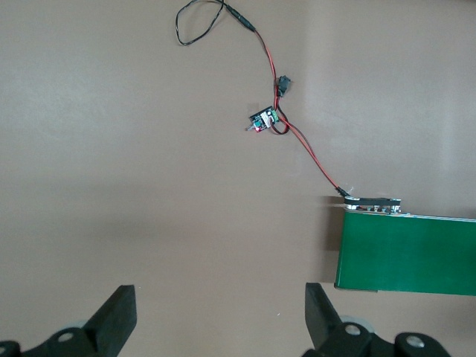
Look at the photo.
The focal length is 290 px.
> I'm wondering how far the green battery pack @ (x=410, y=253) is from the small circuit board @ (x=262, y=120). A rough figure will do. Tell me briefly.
Estimated: 381mm.
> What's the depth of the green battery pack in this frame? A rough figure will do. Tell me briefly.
That's 544mm.
